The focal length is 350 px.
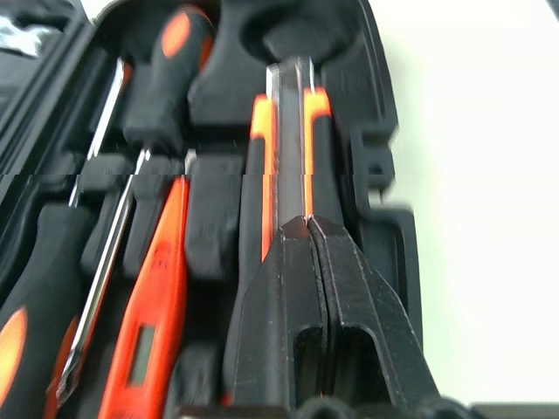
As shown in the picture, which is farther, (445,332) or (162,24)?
(162,24)

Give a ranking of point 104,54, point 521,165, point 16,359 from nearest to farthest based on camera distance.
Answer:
1. point 16,359
2. point 521,165
3. point 104,54

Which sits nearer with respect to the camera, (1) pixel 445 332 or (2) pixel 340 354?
(2) pixel 340 354

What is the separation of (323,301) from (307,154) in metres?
0.060

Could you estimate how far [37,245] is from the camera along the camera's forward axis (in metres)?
0.114

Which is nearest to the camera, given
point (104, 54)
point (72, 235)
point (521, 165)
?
point (72, 235)

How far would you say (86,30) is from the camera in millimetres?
172

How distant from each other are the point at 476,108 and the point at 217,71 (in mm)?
119

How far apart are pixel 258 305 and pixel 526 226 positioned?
11.6 cm

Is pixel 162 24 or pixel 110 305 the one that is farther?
pixel 162 24

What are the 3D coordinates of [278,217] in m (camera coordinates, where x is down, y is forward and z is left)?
(0.002, 0.104, 0.001)

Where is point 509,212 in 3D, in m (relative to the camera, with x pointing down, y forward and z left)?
(0.000, 0.130, -0.087)

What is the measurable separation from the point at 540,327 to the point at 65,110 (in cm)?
20.1

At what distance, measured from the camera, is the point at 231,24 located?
170 mm

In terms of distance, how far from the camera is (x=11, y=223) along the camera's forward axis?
12.1 cm

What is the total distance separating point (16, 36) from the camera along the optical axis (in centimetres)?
18.3

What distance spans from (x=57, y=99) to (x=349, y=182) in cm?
13.1

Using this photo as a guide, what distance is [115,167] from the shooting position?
12.9 centimetres

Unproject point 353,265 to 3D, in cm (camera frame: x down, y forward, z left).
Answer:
(1.1, 7.0, -1.5)

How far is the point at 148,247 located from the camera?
0.374 ft

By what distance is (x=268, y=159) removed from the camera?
4.35 inches

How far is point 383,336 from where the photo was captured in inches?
2.21
